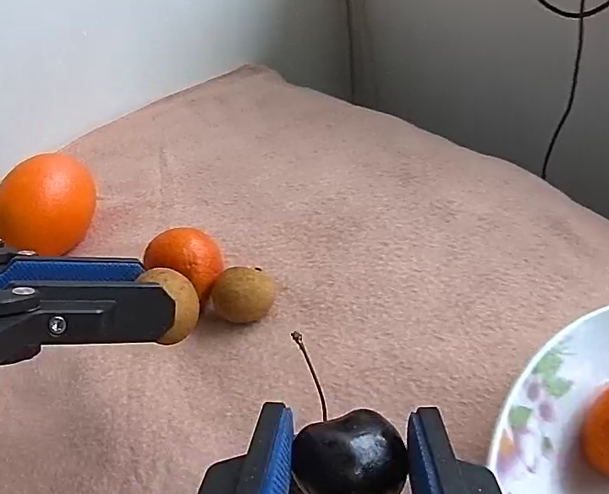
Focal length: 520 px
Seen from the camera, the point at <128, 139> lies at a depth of 40.1 cm.
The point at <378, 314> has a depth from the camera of 23.8 cm.
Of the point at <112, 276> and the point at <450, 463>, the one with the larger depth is the point at <112, 276>.
